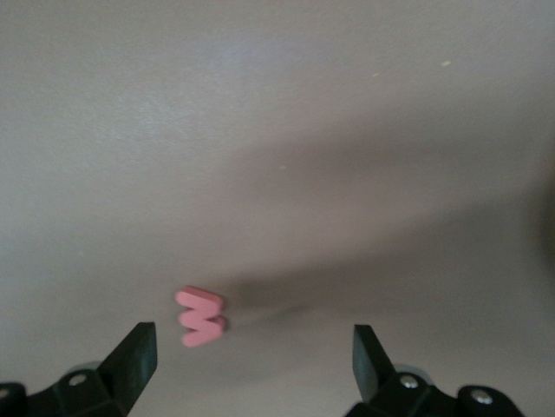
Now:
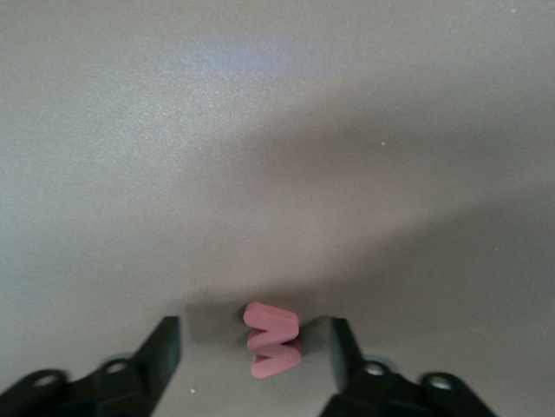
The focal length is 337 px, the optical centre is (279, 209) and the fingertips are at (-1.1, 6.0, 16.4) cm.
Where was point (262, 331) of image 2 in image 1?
[190, 309]
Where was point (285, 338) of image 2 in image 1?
[208, 315]
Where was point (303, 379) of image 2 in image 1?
[224, 350]
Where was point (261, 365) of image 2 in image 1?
[191, 336]
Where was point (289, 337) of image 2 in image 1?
[211, 314]
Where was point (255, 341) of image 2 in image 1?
[184, 317]
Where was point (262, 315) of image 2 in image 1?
[191, 297]
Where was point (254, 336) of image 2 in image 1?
[184, 313]
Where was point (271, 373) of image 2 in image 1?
[199, 343]
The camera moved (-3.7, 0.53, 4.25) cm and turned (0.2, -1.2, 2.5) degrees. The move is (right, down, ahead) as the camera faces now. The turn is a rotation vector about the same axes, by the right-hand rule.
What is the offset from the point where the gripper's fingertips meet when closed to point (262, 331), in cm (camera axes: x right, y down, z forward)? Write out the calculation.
Match in image 1: (190, 309)
Lens distortion: small
With the camera's turn undone = (190, 309) rotated by (-0.2, 1.2, -2.5) degrees = (202, 313)
Parallax in x = 202 - 262 = -60 px
Pixels from centre = 202 - 279 = -77 px
Depth = (focal length * move right - pixels from centre * move ahead) / parallax = (337 * (-3.7) - (-77) * 4.25) / (-60) = (-1246.9 - (-327.25)) / (-60) = -919.65 / (-60) = 15.3 cm
Right of the camera = (x - centre x) * depth / focal length = (262 - 279) * 15.3 / 337 = -0.8 cm
Down from the camera = (y - centre y) * depth / focal length = (331 - 209) * 15.3 / 337 = 5.5 cm
Offset = (right, down, depth) - fingertips = (-0.8, 5.5, 15.3) - (-1.1, 6.0, 16.4) = (0.3, -0.5, -1.1) cm
Is that point where the fingertips would close? yes
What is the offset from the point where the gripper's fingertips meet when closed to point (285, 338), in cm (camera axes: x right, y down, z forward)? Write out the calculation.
Match in image 1: (208, 315)
Lens distortion: small
With the camera's turn undone = (208, 315) rotated by (-0.2, 1.2, -2.5) degrees = (220, 319)
Parallax in x = 220 - 285 = -65 px
Pixels from centre = 220 - 279 = -59 px
Depth = (focal length * move right - pixels from centre * move ahead) / parallax = (337 * (-3.7) - (-59) * 4.25) / (-65) = (-1246.9 - (-250.75)) / (-65) = -996.15 / (-65) = 15.3 cm
Right of the camera = (x - centre x) * depth / focal length = (285 - 279) * 15.3 / 337 = 0.3 cm
Down from the camera = (y - centre y) * depth / focal length = (338 - 209) * 15.3 / 337 = 5.9 cm
Offset = (right, down, depth) - fingertips = (0.3, 5.9, 15.3) - (-1.1, 6.0, 16.4) = (1.4, -0.1, -1.1) cm
Is that point where the fingertips would close? yes
